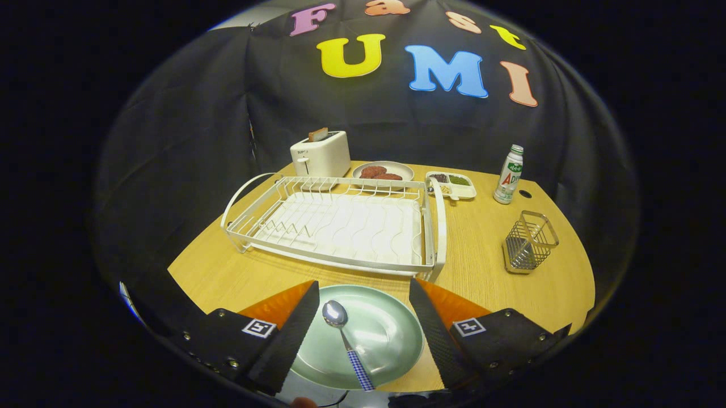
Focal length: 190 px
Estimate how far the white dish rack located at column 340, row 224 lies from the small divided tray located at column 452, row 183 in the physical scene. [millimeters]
362
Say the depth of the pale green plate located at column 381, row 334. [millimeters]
183
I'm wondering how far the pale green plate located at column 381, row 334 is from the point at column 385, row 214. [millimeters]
292
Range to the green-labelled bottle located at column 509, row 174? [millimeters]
381
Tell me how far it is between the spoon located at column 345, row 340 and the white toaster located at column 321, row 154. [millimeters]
484
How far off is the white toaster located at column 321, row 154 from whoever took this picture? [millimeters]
479
